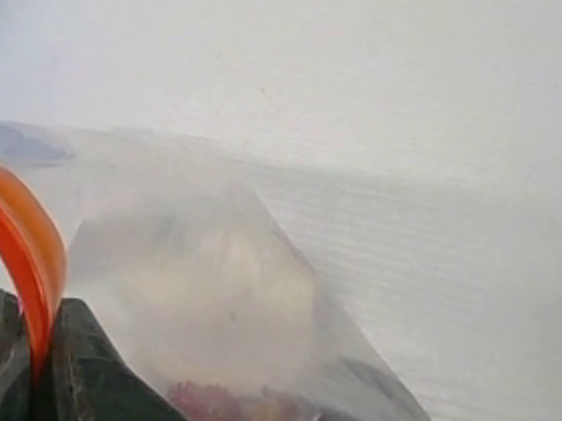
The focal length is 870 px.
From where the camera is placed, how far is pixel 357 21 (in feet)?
1.395

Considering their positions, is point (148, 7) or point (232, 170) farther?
point (148, 7)

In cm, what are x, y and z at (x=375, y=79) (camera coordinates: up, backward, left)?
(5.9, -41.4, -4.0)

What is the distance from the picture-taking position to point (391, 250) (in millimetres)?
385

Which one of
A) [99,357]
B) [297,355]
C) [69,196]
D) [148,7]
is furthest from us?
[148,7]

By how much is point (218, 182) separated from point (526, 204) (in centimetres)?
12.5

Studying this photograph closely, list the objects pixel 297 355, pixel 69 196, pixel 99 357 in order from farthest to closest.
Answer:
pixel 69 196
pixel 297 355
pixel 99 357

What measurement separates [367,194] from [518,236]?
60 mm

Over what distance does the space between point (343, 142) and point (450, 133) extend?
4.3 centimetres

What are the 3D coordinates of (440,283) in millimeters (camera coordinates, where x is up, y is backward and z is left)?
(-29, -378, -61)

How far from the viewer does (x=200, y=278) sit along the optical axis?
1.251 ft

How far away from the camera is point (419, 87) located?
41.0cm

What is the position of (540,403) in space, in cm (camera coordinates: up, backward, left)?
(-7.2, -35.8, -9.2)

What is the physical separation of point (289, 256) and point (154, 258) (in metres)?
0.058

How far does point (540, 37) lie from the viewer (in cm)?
41.1

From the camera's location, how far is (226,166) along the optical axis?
1.337 feet

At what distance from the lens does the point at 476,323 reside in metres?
0.371

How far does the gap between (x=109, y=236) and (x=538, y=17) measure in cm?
20.8

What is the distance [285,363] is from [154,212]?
0.088 m

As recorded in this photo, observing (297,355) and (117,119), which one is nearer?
(297,355)

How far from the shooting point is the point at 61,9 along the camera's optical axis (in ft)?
1.481

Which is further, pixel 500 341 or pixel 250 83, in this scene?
pixel 250 83

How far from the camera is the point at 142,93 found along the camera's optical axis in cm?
42.7
